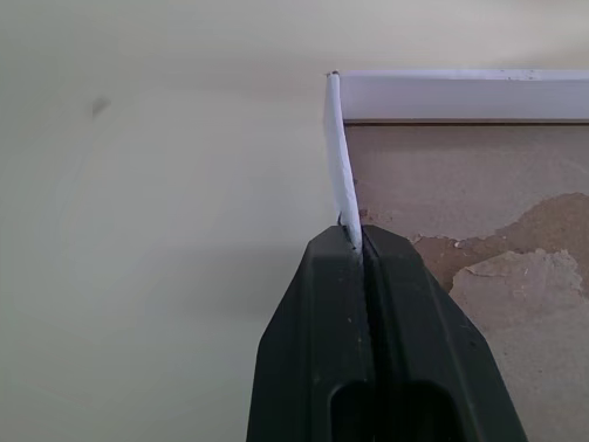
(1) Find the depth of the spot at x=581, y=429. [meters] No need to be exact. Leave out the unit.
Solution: 0.10
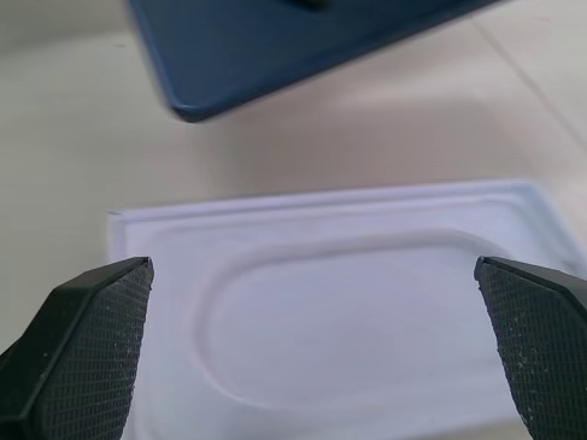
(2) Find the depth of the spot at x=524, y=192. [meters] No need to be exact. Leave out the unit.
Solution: 0.23
